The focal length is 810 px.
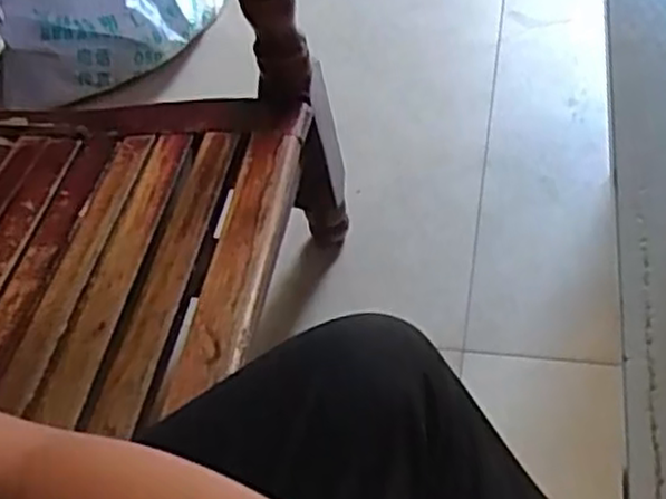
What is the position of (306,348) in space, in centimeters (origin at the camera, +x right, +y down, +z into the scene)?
(-1.5, 5.8, 50.2)

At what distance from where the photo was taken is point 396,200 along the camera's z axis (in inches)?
44.52

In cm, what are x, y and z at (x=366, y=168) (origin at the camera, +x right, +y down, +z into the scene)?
(4.8, -11.8, 117.1)

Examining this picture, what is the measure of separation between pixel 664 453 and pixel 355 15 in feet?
3.85

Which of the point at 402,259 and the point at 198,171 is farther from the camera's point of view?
the point at 402,259

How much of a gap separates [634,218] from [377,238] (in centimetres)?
74.5

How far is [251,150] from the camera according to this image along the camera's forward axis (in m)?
0.79

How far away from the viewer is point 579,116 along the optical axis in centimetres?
117.4

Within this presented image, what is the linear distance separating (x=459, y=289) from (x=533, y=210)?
0.17m

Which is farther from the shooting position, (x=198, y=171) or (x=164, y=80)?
(x=164, y=80)

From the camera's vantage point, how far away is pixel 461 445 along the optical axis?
51.6 centimetres

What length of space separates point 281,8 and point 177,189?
0.20 metres

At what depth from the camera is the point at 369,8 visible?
1.39 metres

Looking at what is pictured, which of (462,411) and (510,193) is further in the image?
(510,193)

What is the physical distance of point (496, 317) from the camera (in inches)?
38.80

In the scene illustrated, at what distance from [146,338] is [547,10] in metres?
0.97

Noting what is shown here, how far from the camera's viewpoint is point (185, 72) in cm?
137.4

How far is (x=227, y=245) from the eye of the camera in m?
0.73

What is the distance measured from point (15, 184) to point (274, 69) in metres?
0.28

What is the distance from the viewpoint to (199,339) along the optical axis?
672 mm

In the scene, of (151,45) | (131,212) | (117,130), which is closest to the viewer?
(131,212)

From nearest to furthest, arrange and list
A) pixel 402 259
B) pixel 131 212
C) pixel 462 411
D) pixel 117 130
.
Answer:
pixel 462 411
pixel 131 212
pixel 117 130
pixel 402 259

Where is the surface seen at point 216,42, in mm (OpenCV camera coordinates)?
(-197, -351, 1376)
